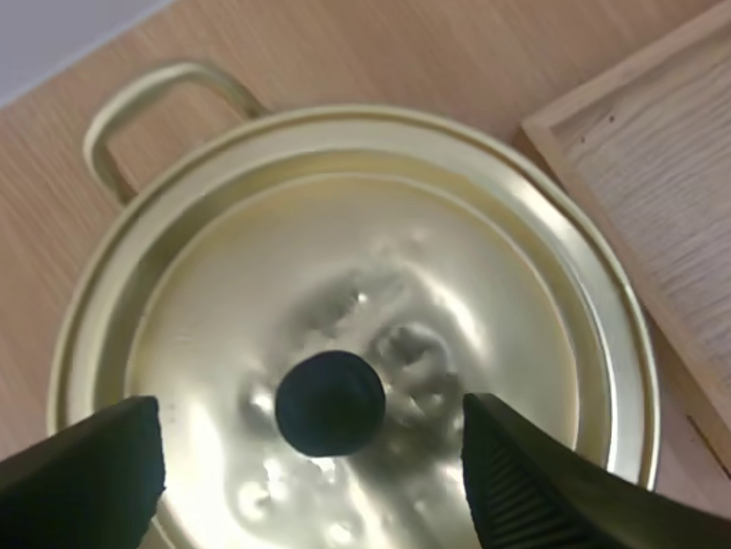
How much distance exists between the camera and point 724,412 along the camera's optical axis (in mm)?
186

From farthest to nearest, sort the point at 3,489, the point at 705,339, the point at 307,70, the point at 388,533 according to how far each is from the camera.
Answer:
the point at 307,70, the point at 705,339, the point at 388,533, the point at 3,489

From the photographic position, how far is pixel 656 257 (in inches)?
8.30

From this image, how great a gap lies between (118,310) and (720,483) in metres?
0.229

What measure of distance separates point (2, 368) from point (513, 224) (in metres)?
0.229

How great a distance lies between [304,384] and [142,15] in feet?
0.721

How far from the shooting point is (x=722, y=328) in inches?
8.05

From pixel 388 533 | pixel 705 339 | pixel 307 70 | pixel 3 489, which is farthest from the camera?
pixel 307 70

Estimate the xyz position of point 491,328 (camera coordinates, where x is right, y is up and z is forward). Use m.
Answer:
(0.035, -0.015, 0.151)

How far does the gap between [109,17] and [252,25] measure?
6.9 centimetres

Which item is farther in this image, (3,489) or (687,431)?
(687,431)

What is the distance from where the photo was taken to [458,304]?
152mm

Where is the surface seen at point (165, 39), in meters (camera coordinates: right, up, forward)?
(-0.095, 0.112, 0.255)

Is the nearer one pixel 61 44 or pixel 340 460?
pixel 340 460

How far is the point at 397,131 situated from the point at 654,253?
123 millimetres

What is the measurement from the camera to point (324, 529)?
0.145 meters

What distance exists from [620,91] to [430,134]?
0.103m

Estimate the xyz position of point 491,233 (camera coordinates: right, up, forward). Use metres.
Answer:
(0.037, 0.012, 0.158)

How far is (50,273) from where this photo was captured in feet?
0.796

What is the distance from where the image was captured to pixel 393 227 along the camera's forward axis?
160 mm

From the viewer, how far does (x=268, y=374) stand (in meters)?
0.152

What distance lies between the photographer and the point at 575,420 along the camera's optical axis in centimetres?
14.6
